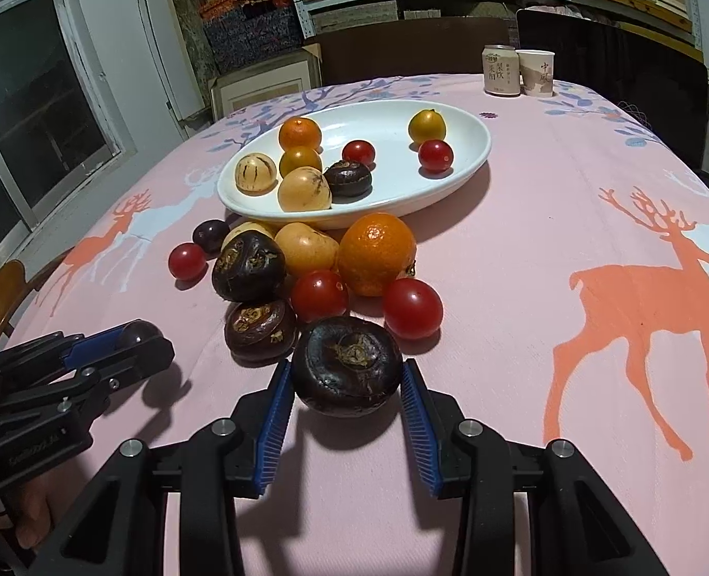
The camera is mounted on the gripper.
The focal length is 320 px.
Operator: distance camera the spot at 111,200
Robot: Estimated at 107.5 centimetres.
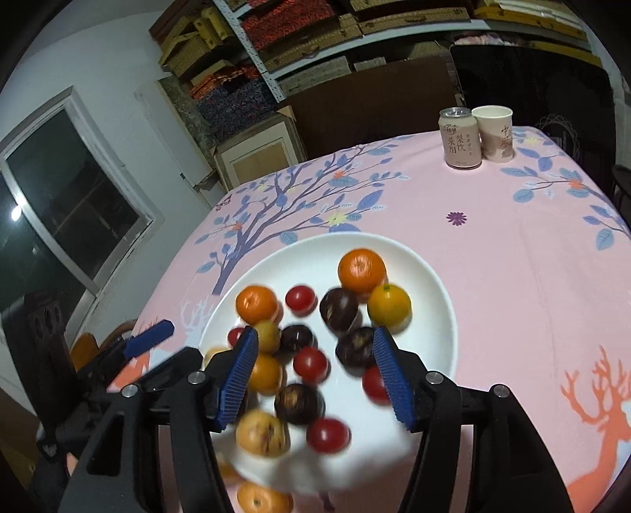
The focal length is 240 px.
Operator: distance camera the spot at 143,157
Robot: Estimated at 105.2 centimetres.
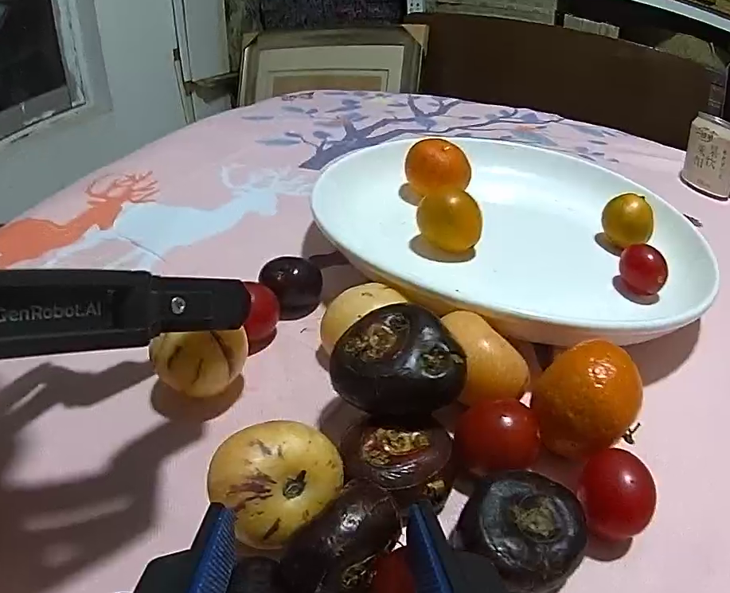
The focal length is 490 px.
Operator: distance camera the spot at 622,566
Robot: Estimated at 13.3 centimetres.
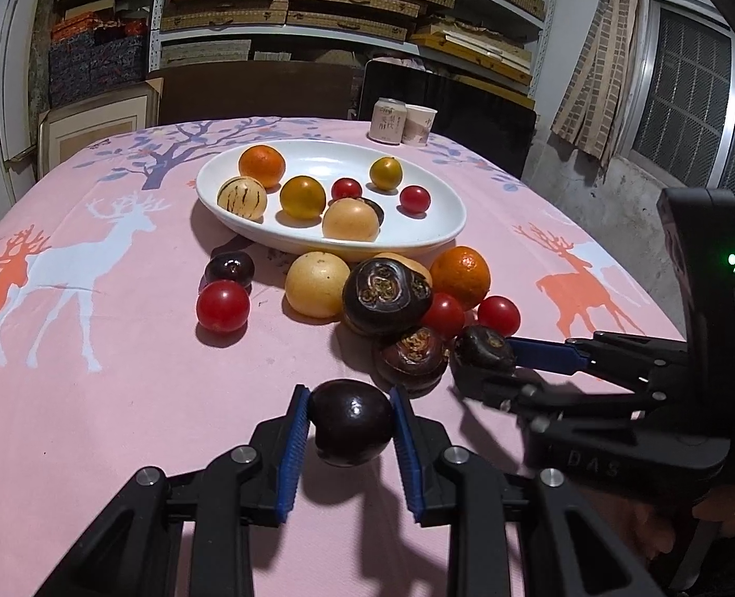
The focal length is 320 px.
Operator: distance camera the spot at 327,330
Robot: Estimated at 18.8 centimetres.
